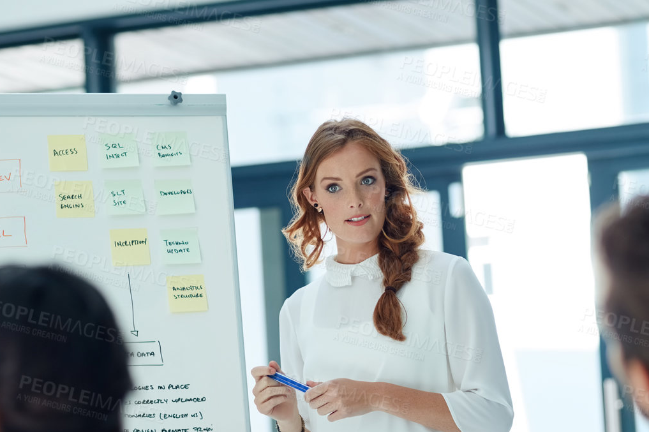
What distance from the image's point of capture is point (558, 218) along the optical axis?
11.0 ft

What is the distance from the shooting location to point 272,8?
12.0ft

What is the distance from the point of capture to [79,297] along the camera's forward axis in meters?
0.99

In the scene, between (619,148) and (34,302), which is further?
(619,148)

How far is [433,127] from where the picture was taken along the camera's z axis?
11.4 ft

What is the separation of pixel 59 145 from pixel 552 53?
6.22 feet

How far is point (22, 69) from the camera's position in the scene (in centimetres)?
402

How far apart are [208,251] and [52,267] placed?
1359mm

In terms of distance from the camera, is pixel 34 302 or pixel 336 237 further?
pixel 336 237

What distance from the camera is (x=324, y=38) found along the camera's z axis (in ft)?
12.0

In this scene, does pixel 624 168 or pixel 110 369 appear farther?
pixel 624 168

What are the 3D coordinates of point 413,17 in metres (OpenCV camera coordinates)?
(0.35, -0.77, 3.55)

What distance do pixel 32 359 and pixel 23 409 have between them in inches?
2.1

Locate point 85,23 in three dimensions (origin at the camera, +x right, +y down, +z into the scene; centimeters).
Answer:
(-97, -78, 381)

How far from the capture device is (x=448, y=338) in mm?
1984

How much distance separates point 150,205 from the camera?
7.83 feet

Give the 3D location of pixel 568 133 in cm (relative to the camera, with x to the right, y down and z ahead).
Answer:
(90, -30, 330)

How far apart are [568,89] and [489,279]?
772mm

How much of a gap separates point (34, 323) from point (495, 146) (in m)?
2.62

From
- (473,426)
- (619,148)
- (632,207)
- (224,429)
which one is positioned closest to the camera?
(632,207)

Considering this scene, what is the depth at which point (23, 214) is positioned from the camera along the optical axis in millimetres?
2379

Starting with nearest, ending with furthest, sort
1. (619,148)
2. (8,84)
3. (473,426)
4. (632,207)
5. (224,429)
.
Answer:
(632,207), (473,426), (224,429), (619,148), (8,84)

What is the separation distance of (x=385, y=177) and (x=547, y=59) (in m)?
1.55
